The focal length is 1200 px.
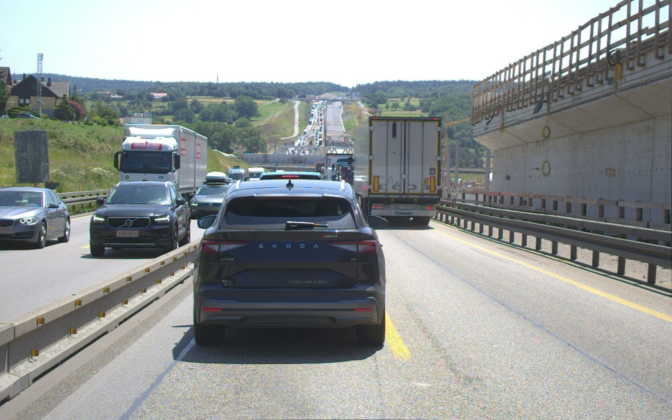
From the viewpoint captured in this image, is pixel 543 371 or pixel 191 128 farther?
pixel 191 128

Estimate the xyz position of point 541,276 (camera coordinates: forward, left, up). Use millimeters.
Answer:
(20788, -3598, -1220)

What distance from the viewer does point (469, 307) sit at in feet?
51.2

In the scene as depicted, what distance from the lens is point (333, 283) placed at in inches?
411

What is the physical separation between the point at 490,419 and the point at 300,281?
2.81 m

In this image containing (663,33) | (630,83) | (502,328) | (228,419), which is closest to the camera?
(228,419)

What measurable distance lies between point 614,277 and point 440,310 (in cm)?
661

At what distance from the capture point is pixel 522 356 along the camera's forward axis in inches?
436

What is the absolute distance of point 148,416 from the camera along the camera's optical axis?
26.2 ft

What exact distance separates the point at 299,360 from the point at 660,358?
333cm

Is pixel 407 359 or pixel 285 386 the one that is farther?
pixel 407 359

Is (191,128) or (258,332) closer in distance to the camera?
(258,332)

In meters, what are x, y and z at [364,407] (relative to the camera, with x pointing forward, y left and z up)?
(8.40, -0.22, -1.41)

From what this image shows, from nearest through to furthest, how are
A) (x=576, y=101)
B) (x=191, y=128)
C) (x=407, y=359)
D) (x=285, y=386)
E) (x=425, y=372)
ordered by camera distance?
(x=285, y=386), (x=425, y=372), (x=407, y=359), (x=576, y=101), (x=191, y=128)

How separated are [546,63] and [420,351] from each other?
1329 inches

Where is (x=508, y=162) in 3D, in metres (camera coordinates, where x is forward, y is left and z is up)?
(61.32, -8.95, 2.21)

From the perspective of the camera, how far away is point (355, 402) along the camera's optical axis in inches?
343

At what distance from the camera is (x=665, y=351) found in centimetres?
1147

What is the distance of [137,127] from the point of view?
56709 millimetres

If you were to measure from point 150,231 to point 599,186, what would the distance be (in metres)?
19.4

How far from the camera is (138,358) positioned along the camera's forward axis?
425 inches

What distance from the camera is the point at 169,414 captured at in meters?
8.19

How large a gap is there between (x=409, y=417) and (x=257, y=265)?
8.77ft
